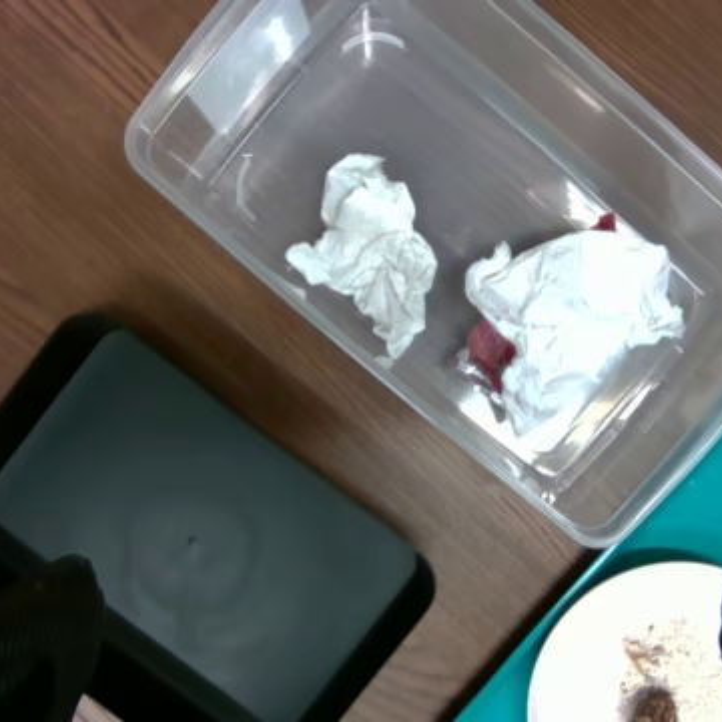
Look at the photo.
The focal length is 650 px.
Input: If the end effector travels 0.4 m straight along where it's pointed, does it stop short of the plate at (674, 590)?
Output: No.
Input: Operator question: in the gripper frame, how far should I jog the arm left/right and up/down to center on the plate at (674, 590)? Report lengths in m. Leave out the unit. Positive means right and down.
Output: [0.166, 0.243]
